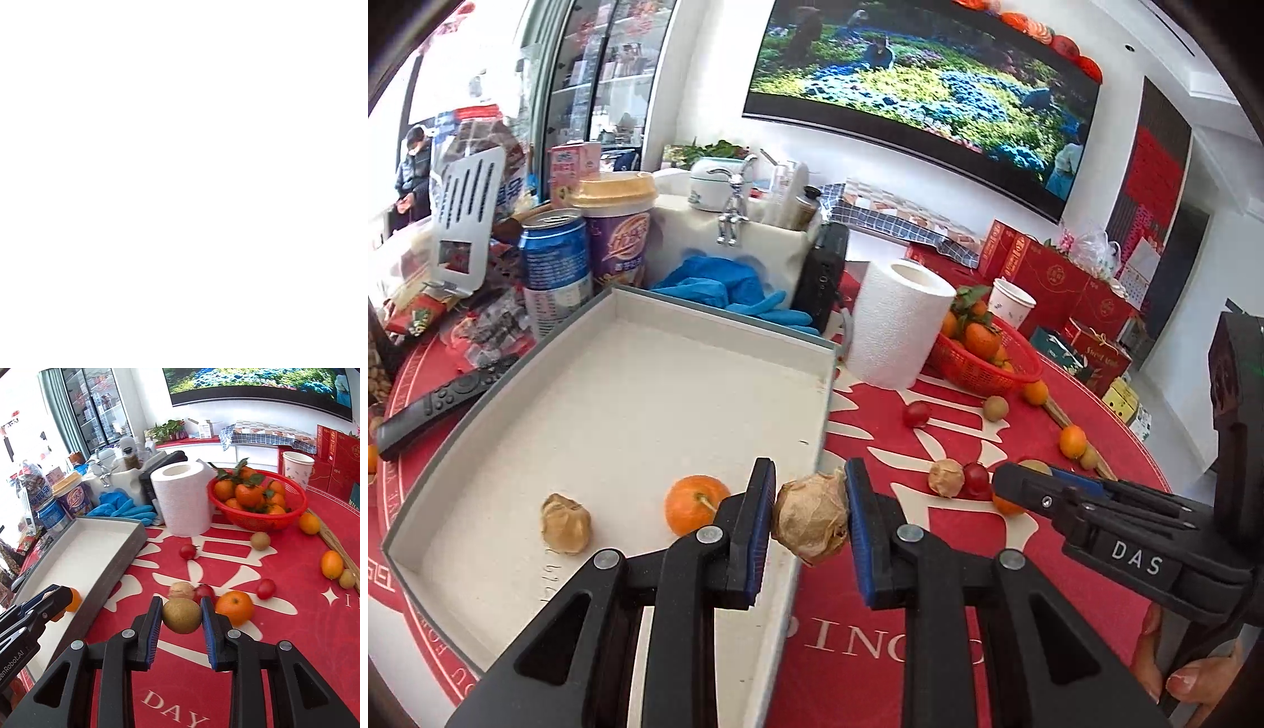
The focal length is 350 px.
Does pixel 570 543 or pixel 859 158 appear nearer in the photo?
pixel 570 543

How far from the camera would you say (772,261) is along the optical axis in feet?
0.967

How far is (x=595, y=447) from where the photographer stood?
0.180 meters

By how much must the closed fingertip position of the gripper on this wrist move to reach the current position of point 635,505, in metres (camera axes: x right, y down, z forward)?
(-0.094, 0.032, 0.032)

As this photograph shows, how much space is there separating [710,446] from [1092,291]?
5.790 feet

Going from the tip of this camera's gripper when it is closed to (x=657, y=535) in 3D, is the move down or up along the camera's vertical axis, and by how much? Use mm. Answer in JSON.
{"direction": "down", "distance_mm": 44}

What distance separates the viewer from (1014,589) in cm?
5.4

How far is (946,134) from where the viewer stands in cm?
130.0

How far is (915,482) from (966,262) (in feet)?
5.151

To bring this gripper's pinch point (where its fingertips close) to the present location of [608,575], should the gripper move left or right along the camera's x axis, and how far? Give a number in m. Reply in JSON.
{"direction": "left", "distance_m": 0.044}

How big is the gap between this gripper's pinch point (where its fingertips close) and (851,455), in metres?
0.109

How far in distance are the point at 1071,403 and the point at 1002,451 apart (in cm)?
23.2

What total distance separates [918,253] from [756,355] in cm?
134.1

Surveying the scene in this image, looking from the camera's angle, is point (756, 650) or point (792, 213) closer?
point (756, 650)

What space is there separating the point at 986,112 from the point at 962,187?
0.475 m

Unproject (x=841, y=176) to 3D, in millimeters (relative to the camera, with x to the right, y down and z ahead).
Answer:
(179, -1105, 1600)

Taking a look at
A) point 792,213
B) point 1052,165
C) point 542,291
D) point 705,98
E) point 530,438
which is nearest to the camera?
point 530,438

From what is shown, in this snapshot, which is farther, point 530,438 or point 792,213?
point 792,213

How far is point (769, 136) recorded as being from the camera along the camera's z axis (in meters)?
1.504

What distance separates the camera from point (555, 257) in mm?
190

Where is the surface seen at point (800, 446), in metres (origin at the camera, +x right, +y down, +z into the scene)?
(-0.005, 0.042, 0.225)

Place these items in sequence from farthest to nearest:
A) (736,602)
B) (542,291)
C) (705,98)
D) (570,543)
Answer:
1. (705,98)
2. (542,291)
3. (570,543)
4. (736,602)

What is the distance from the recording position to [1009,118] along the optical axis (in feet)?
3.756

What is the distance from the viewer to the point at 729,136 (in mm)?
1519

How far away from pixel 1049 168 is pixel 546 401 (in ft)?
7.121

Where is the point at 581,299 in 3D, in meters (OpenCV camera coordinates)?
(-0.182, -0.068, 0.229)

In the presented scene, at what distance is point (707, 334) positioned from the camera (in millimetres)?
277
